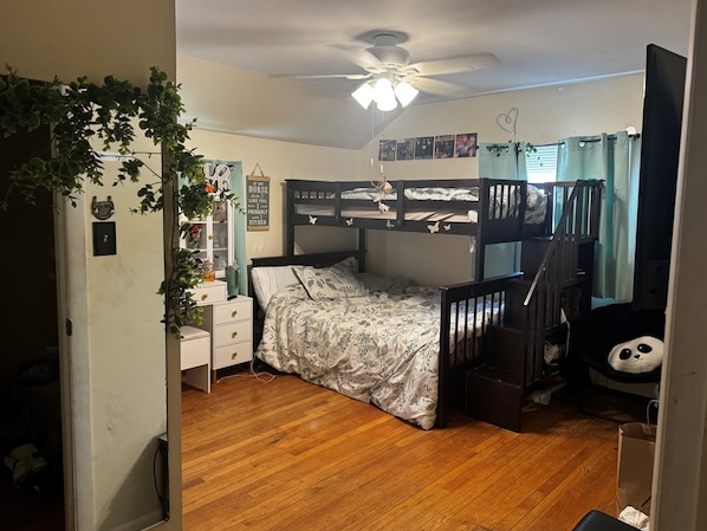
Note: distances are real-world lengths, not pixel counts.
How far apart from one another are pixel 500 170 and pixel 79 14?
3.73m

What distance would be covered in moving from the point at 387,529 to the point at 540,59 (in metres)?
2.96

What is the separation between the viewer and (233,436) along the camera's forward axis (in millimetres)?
3290

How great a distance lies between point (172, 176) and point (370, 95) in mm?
1817

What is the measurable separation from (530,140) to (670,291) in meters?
4.29

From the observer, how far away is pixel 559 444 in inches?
129

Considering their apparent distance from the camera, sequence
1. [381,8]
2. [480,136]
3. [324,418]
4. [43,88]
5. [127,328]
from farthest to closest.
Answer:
1. [480,136]
2. [324,418]
3. [381,8]
4. [127,328]
5. [43,88]

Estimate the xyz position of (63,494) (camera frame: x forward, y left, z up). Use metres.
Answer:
(1.49, 0.81, -0.64)

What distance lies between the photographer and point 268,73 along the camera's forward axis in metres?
3.97

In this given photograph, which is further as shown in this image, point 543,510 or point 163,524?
point 543,510

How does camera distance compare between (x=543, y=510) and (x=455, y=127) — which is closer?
(x=543, y=510)

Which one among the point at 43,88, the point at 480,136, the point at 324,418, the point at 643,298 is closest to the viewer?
the point at 643,298

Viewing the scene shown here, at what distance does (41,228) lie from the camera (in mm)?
1368

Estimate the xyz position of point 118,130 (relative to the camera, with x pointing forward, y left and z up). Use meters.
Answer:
(1.44, 0.64, 0.37)

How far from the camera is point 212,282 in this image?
4160mm

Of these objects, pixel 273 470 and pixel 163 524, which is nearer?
pixel 163 524

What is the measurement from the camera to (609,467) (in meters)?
2.98

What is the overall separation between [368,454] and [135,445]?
1756mm

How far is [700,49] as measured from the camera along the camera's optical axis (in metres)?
0.49

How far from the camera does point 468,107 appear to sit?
4.85 m

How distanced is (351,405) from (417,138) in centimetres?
272

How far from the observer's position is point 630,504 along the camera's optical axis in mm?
2340

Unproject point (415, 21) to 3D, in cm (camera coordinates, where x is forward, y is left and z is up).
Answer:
(274, -32, 125)
